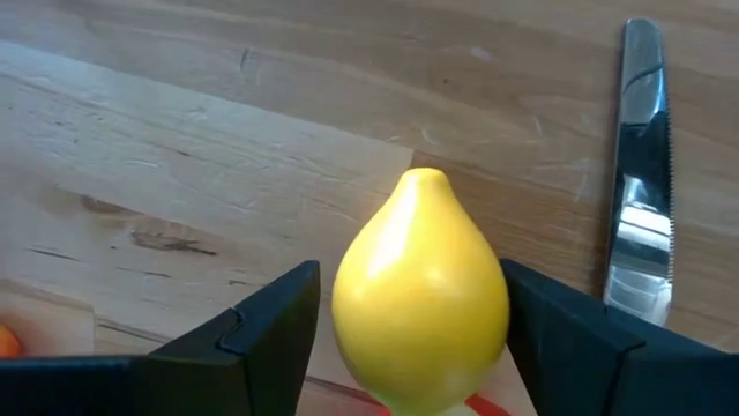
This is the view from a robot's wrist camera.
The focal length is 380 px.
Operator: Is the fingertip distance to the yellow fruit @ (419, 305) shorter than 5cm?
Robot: Yes.
